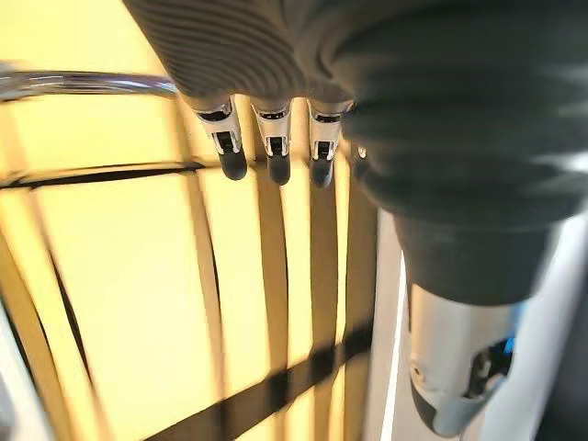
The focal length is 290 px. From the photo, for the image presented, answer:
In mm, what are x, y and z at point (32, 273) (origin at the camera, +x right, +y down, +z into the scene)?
(-242, 32, 261)

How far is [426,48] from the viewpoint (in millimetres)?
47

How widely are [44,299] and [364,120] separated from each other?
33.9 centimetres

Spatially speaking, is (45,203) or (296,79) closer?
(296,79)

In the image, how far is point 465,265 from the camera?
63mm

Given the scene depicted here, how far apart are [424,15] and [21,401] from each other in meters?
0.401

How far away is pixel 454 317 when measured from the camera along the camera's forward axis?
0.226ft

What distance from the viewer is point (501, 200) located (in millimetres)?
54

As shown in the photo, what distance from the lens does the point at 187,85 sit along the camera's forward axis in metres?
0.088

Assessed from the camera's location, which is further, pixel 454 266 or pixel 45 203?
pixel 45 203

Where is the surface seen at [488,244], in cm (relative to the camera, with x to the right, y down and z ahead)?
(3.7, 0.1, 5.9)

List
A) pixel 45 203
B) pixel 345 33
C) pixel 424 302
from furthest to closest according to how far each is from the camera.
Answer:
1. pixel 45 203
2. pixel 424 302
3. pixel 345 33

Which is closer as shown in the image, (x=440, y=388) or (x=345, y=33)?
(x=345, y=33)

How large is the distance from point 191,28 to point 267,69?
0.78 inches

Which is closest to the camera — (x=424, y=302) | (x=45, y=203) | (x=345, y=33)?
(x=345, y=33)

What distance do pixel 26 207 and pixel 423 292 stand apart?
1.087ft

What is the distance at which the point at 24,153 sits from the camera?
0.893ft

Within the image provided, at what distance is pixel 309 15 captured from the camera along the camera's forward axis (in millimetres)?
53

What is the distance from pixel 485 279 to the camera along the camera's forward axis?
0.062m

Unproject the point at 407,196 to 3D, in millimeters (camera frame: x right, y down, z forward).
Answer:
(22, -9, 62)

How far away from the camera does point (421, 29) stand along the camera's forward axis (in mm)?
46

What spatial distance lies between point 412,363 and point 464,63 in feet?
0.241
